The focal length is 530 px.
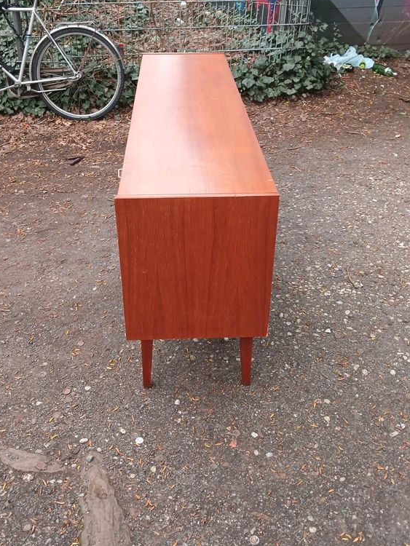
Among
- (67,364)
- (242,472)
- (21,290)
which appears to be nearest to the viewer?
(242,472)

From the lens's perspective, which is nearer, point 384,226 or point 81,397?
point 81,397

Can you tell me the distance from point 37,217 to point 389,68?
4629 millimetres

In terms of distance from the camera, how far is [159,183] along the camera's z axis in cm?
197

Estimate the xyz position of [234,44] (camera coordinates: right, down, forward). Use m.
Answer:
(0.32, -2.49, 5.66)

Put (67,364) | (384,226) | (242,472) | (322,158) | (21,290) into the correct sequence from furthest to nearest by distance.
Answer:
(322,158) > (384,226) > (21,290) > (67,364) > (242,472)

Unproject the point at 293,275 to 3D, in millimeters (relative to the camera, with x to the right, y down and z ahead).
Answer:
(520, 13, 3146)

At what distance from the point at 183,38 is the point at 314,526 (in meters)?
4.94

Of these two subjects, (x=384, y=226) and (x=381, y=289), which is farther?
(x=384, y=226)

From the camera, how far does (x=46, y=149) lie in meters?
4.67

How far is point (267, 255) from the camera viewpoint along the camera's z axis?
2.00m

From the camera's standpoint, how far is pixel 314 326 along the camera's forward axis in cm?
279

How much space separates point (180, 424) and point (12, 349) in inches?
38.5

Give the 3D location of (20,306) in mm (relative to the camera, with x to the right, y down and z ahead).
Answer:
(-1032, 188, 2909)

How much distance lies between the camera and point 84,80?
201 inches

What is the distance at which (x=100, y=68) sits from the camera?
5.11 m

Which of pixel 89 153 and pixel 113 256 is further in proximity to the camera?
pixel 89 153

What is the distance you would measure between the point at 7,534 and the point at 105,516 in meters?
0.34

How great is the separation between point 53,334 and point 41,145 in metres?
2.59

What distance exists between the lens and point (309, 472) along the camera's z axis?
2.09 meters

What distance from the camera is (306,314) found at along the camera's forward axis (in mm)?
2854

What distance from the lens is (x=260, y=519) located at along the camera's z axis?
1939mm

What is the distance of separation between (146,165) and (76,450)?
3.91 feet
